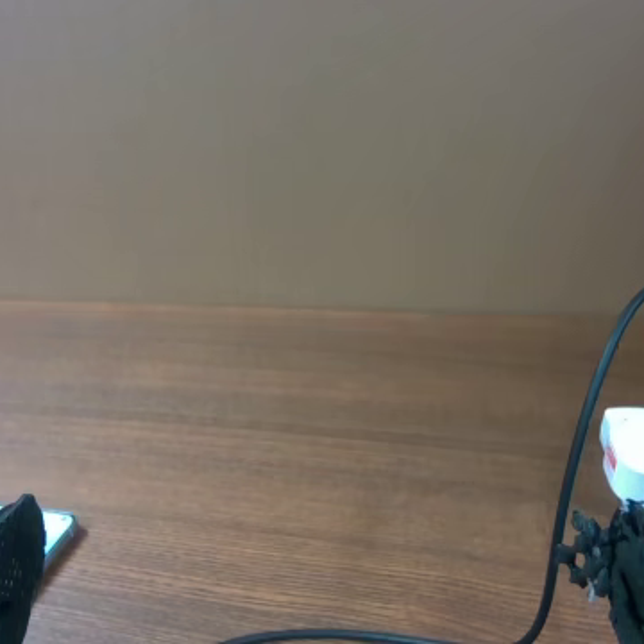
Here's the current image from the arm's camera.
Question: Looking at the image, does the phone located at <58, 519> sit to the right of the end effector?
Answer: No

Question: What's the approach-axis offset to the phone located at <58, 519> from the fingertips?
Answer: 19.5 centimeters

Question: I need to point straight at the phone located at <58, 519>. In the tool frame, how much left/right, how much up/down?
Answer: Left: 16.3 centimeters, down: 18.4 centimeters

